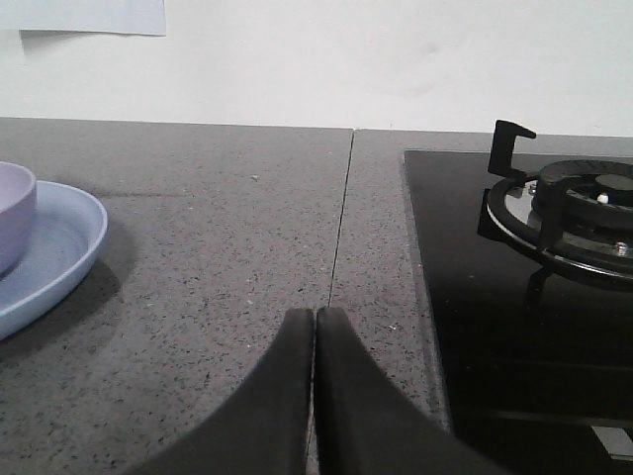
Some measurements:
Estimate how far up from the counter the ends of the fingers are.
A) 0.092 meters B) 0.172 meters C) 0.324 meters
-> A)
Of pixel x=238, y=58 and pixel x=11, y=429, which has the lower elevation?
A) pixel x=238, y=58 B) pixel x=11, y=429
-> B)
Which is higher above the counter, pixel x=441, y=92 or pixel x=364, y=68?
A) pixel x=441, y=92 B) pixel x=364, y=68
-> B)
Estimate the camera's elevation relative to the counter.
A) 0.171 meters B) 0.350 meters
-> A)
